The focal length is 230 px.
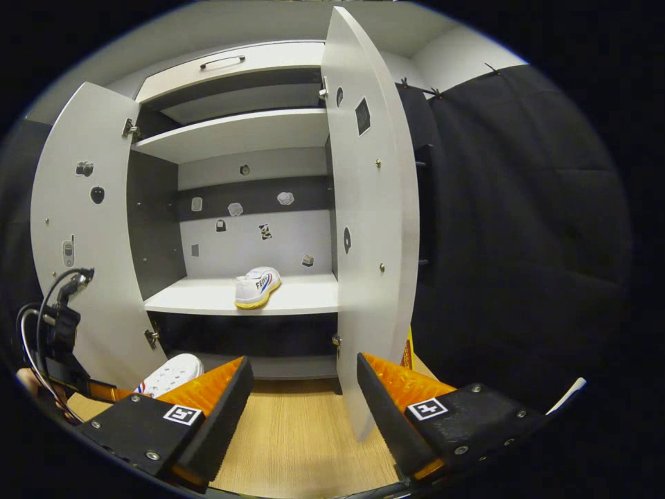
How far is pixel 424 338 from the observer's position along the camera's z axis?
0.995 metres

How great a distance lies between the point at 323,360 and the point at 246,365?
1.342 ft

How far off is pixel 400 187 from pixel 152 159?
0.637 metres

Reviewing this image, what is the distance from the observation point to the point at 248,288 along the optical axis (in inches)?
15.07

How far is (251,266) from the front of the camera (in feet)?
2.177

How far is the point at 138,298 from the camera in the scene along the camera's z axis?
355mm

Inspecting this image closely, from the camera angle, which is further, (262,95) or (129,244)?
(262,95)

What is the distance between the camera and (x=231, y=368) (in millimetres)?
114

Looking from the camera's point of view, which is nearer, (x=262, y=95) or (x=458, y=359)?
(x=262, y=95)

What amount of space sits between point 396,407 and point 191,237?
2.419 feet

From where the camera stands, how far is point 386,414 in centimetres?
7.5

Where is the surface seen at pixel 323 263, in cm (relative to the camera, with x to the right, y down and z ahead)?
(-2.9, 4.8, 69.4)

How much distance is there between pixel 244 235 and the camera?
0.644 metres

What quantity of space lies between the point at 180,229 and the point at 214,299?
35.0cm

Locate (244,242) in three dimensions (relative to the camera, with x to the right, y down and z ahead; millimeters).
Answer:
(-271, -27, 648)

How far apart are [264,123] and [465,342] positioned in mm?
1221

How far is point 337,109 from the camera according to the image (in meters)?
0.275

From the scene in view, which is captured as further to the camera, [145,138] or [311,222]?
[311,222]

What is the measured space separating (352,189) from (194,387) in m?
0.276

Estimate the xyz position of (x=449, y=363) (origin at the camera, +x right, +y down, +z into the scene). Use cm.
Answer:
(63.7, 65.1, 88.4)

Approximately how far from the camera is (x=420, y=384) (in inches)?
3.68

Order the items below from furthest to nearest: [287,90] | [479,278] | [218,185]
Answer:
[479,278], [218,185], [287,90]

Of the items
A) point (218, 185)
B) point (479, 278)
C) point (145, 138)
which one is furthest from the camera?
point (479, 278)
